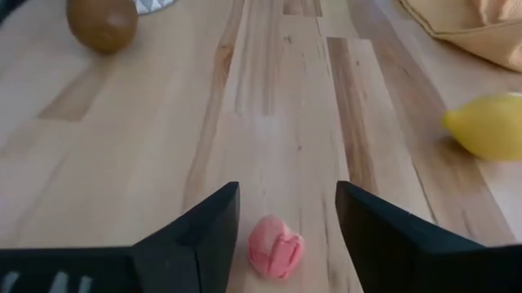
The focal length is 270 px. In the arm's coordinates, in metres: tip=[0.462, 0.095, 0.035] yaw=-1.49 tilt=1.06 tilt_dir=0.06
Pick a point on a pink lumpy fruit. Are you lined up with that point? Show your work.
Pink lumpy fruit: pixel (276, 244)
Going straight down, the gripper lands at: (287, 217)
Error right in the image ≈ -0.006 m
Error up in the image ≈ -0.013 m
Image right, in the arm's axes = (cos(yaw), sin(yaw)) = (cos(-1.49), sin(-1.49)) = (0.081, -0.997)
Image up, in the arm's axes = (-sin(yaw), cos(yaw)) = (0.997, 0.081)
Move = error right · image right + error up · image up = -0.006 · (0.081, -0.997) + (-0.013) · (0.997, 0.081) = (-0.013, 0.005) m
Goal = tip + move = (0.462, 0.095) + (-0.013, 0.005) = (0.449, 0.100) m
Distance to move = √((-0.013)² + 0.005²) = 0.014 m
Lined up (within 0.02 m)? 0.014 < 0.02, so yes
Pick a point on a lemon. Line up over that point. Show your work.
Lemon: pixel (483, 124)
Going straight down, the gripper lands at: (287, 217)
Error right in the image ≈ 0.123 m
Error up in the image ≈ 0.061 m
Image right, in the arm's axes = (cos(yaw), sin(yaw)) = (cos(-1.49), sin(-1.49)) = (0.081, -0.997)
Image up, in the arm's axes = (-sin(yaw), cos(yaw)) = (0.997, 0.081)
Move = error right · image right + error up · image up = 0.123 · (0.081, -0.997) + 0.061 · (0.997, 0.081) = (0.071, -0.118) m
Goal = tip + move = (0.462, 0.095) + (0.071, -0.118) = (0.533, -0.023) m
Distance to move = √(0.071² + (-0.118)²) = 0.138 m
Lined up to begin with (within 0.02 m)? 0.138 ≥ 0.02, so no
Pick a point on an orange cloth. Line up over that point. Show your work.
Orange cloth: pixel (477, 24)
Going straight down, the gripper lands at: (287, 217)
Error right in the image ≈ 0.186 m
Error up in the image ≈ 0.195 m
Image right, in the arm's axes = (cos(yaw), sin(yaw)) = (cos(-1.49), sin(-1.49)) = (0.081, -0.997)
Image up, in the arm's axes = (-sin(yaw), cos(yaw)) = (0.997, 0.081)
Move = error right · image right + error up · image up = 0.186 · (0.081, -0.997) + 0.195 · (0.997, 0.081) = (0.209, -0.170) m
Goal = tip + move = (0.462, 0.095) + (0.209, -0.170) = (0.671, -0.075) m
Distance to move = √(0.209² + (-0.170)²) = 0.269 m
Lined up to begin with (within 0.02 m)? 0.269 ≥ 0.02, so no
